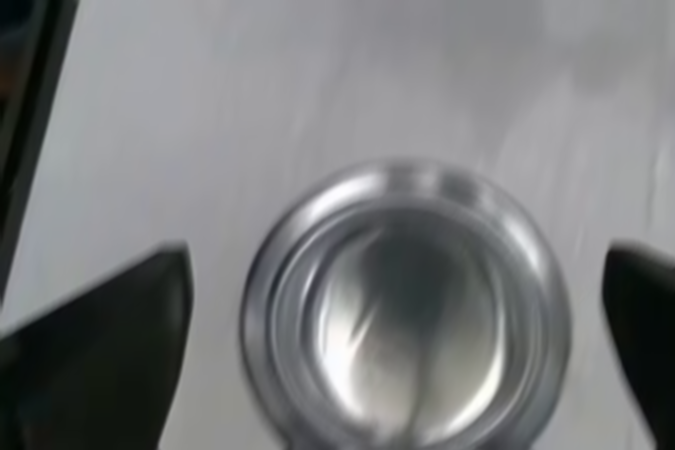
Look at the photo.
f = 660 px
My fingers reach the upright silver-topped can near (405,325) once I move 0.1 cm right, 1.2 cm down and 0.6 cm forward.
